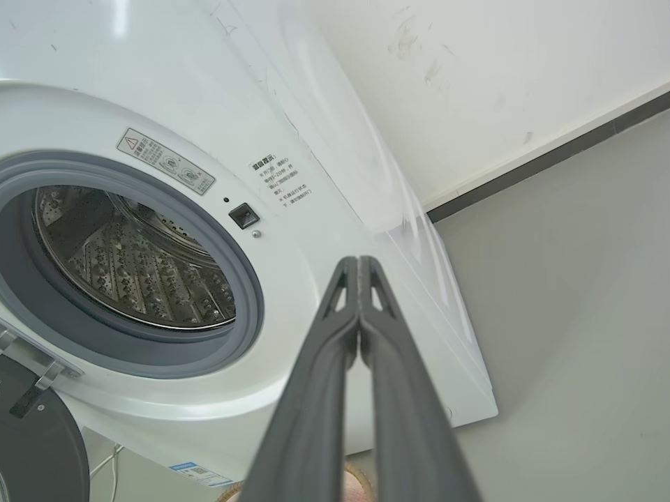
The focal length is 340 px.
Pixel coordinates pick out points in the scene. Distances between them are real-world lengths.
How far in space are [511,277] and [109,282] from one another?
822 millimetres

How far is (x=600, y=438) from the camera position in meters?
0.423

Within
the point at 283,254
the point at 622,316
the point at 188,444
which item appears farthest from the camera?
the point at 188,444

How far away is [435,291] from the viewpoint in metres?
0.494

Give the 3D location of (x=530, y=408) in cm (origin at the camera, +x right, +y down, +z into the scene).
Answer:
(29.8, 24.2, 50.3)

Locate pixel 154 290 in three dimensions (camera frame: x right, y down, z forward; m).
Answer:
(-0.394, 0.086, 0.766)

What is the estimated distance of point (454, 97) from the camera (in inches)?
31.81

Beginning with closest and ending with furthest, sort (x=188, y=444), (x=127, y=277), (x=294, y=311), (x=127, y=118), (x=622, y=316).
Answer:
(x=127, y=118)
(x=294, y=311)
(x=622, y=316)
(x=188, y=444)
(x=127, y=277)

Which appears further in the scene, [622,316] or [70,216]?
[70,216]

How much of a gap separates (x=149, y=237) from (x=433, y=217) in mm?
751

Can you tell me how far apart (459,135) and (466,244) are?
282mm

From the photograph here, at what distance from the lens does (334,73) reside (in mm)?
577

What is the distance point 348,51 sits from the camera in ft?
2.549

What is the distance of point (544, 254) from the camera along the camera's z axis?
0.694 m

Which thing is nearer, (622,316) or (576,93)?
(622,316)

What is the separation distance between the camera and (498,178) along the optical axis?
2.993ft

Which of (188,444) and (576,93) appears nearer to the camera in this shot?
(188,444)

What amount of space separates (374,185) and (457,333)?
24.6 centimetres

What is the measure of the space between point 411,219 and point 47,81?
1.630 feet

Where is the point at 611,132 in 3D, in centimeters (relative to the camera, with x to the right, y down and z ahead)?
(69.4, -29.8, 80.0)

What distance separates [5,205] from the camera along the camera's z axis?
36.8 centimetres

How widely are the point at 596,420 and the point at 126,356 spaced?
26.57 inches

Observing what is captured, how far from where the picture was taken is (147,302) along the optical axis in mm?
742
